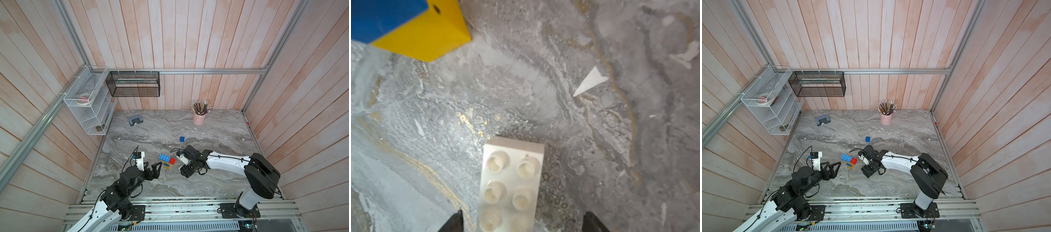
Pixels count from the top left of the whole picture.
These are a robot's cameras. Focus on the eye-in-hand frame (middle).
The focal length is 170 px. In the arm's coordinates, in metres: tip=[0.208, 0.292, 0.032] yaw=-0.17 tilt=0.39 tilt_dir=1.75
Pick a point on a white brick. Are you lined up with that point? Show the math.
White brick: at (508, 203)
Where the gripper would land: (525, 223)
Offset right in the image: about -0.008 m
Offset up in the image: about 0.012 m
Image right, in the arm's axes = (cos(yaw), sin(yaw)) = (cos(-0.17), sin(-0.17)) = (0.986, -0.169)
Image up, in the arm's axes = (-sin(yaw), cos(yaw)) = (0.169, 0.986)
Move = offset right * image right + offset up * image up = -0.008 * (0.986, -0.169) + 0.012 * (0.169, 0.986) = (-0.006, 0.013) m
Target = tip + move = (0.208, 0.292) + (-0.006, 0.013) = (0.202, 0.305) m
Distance to move = sqrt((-0.006)^2 + 0.013^2) = 0.014 m
Lined up (within 0.02 m)? 0.014 < 0.02, so yes
